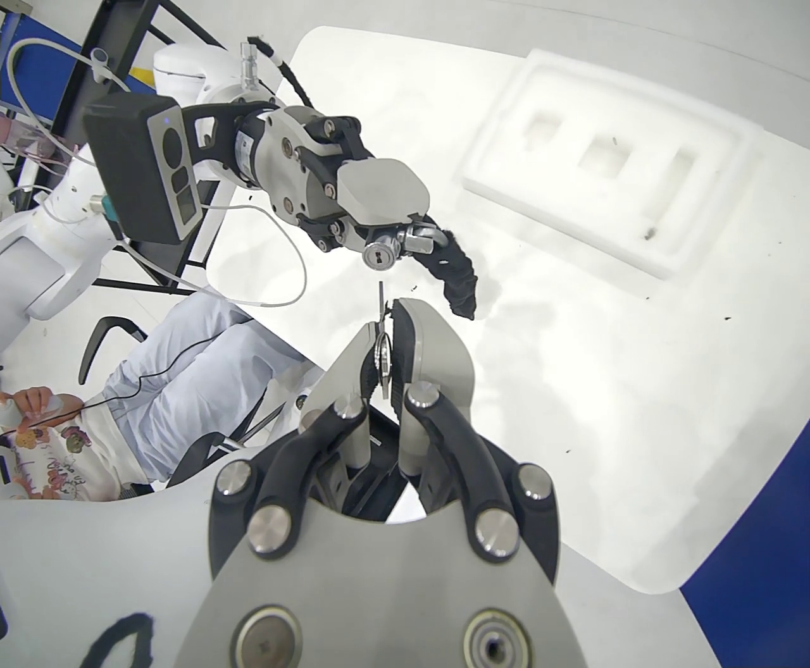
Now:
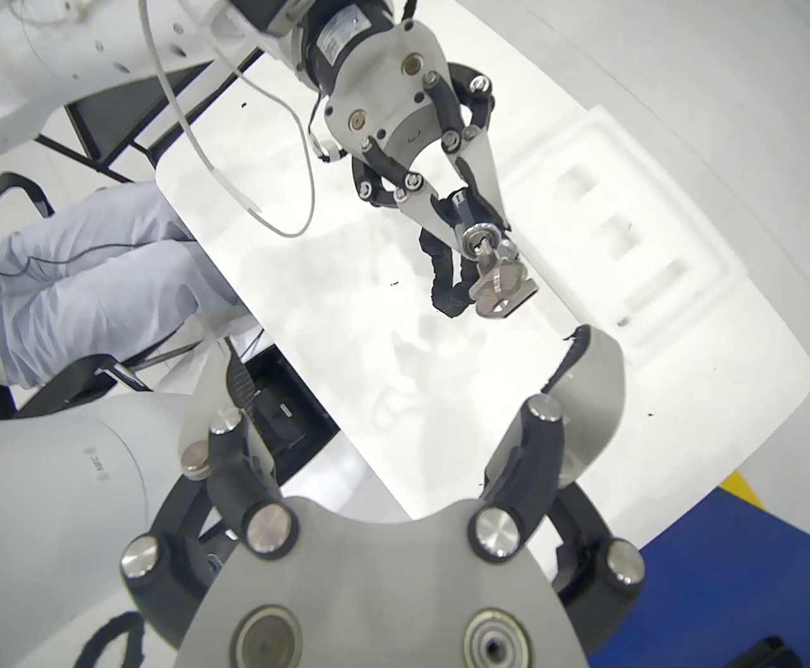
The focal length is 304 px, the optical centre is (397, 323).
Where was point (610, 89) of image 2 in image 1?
[570, 24]
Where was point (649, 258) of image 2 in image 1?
[649, 161]
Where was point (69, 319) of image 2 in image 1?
[180, 413]
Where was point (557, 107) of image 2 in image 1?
[500, 70]
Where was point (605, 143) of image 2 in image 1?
[556, 77]
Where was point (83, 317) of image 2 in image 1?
[190, 408]
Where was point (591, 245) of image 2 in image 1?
[582, 175]
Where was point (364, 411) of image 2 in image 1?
hidden
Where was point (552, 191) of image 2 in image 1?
[523, 145]
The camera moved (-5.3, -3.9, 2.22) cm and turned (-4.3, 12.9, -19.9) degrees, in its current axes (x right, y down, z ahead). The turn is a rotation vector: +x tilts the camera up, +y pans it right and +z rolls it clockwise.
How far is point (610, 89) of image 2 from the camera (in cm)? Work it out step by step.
Same point in image 1: (570, 24)
Lens distortion: too large to triangulate
Depth ≈ 101.8 cm
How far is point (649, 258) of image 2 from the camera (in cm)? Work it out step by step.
Same point in image 1: (649, 161)
Lens distortion: too large to triangulate
Depth ≈ 39.5 cm
